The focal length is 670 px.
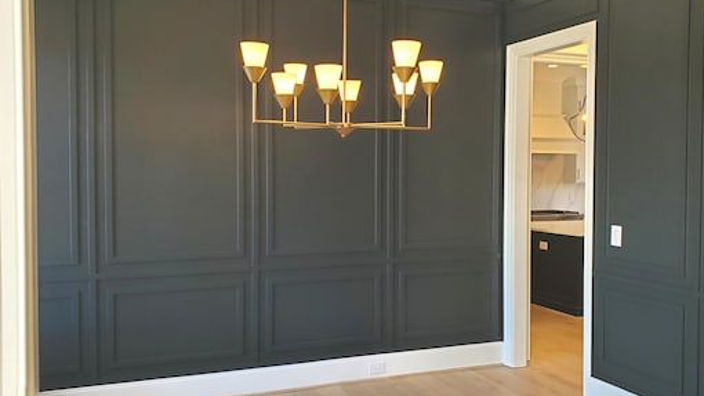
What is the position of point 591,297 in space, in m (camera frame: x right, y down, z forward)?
(1.58, 0.65, 4.38)

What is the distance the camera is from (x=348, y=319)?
4915 millimetres

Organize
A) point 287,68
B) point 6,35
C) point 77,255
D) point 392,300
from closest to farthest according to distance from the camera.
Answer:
point 6,35, point 287,68, point 77,255, point 392,300

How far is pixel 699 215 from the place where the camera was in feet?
11.8

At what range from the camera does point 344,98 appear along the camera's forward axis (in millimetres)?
3518

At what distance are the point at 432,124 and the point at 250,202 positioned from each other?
59.6 inches

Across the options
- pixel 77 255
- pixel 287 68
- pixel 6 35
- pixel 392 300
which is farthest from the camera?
pixel 392 300

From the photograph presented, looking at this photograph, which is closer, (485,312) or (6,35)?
(6,35)

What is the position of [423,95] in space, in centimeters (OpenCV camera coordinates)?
(54, -77, 507)

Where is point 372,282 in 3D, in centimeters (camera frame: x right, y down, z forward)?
(15, 62, 497)

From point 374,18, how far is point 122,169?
206 cm

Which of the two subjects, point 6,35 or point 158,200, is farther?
point 158,200

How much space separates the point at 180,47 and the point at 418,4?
1.79 metres

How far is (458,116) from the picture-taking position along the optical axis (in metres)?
5.17

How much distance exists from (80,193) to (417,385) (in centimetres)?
262

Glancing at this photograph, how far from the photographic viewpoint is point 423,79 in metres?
3.35

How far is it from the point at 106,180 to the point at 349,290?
6.00 ft

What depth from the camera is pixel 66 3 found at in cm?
416

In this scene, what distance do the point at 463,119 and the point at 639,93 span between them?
1.48 meters

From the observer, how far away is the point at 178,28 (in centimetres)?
439

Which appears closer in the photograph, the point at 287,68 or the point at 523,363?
the point at 287,68

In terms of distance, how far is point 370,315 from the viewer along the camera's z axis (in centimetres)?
498

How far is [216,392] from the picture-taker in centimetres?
455
